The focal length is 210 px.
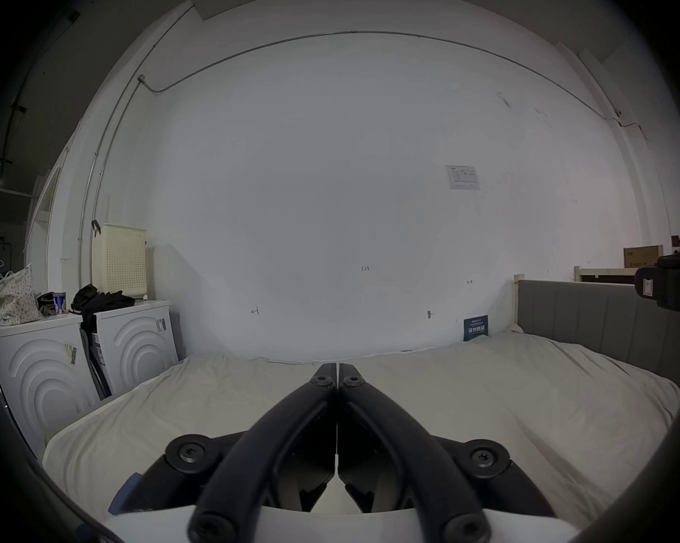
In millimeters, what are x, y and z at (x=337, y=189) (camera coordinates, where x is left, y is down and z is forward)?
(15, -463, 1151)

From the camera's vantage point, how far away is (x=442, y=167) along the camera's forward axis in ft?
3.670

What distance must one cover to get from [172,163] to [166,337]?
4.323 feet

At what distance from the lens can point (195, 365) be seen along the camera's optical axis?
2.929ft

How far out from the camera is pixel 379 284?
1.137 meters

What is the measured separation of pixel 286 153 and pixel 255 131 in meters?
0.329

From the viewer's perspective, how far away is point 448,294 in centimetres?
111.6

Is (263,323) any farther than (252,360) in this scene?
Yes

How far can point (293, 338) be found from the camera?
1157 millimetres

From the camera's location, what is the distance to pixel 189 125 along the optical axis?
1203 millimetres

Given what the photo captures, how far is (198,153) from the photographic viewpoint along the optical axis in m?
1.199

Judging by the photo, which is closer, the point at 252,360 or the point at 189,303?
the point at 252,360

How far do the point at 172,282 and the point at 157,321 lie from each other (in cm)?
35.7

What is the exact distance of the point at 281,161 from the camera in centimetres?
116.6

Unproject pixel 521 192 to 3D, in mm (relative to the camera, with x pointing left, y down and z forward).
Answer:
(-1279, -557, 1083)

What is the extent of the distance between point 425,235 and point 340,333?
72.1cm

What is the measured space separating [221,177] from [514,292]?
2.012 m

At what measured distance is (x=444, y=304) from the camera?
3.661ft

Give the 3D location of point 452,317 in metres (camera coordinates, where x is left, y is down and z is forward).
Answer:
(-0.651, 0.264, 1.111)

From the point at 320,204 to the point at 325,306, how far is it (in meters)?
0.564
